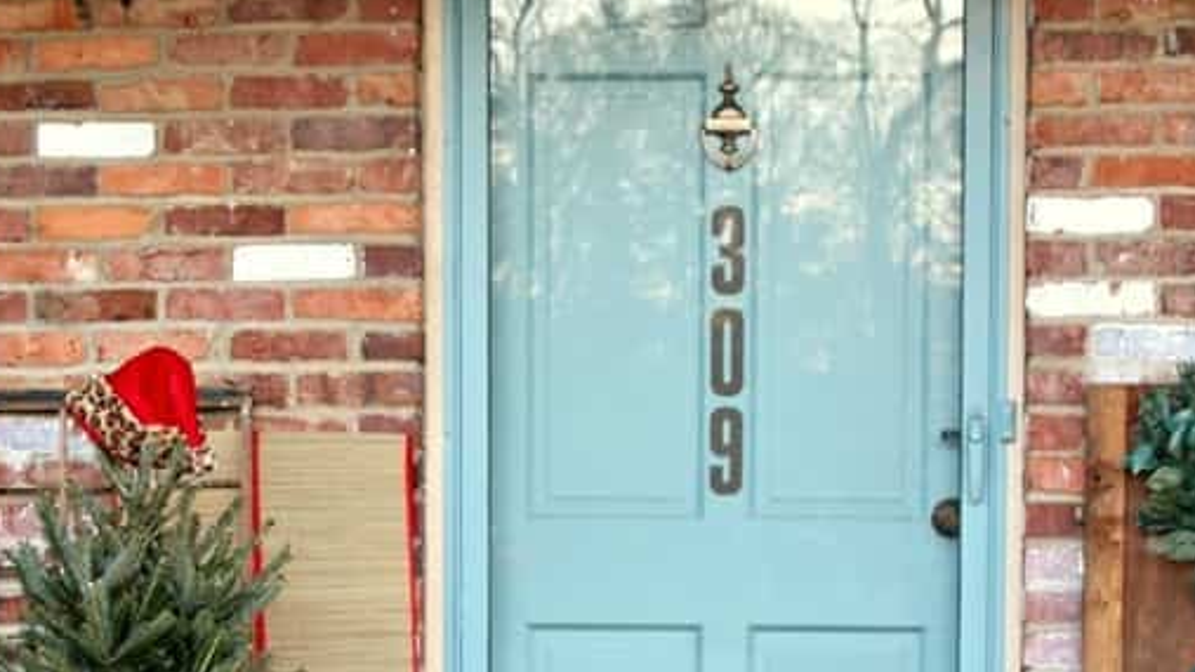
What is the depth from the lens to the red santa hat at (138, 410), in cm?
457.4
